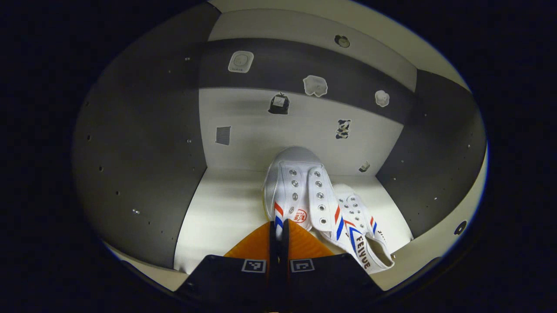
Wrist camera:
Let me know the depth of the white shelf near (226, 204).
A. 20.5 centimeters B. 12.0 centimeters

A

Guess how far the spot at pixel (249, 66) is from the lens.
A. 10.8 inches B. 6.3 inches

B

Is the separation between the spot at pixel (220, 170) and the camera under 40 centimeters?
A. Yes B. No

A

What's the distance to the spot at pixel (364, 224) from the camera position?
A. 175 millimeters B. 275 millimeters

A

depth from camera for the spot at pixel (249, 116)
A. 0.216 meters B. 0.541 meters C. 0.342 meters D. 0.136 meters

A

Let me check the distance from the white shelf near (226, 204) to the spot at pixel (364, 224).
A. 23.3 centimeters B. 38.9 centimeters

A

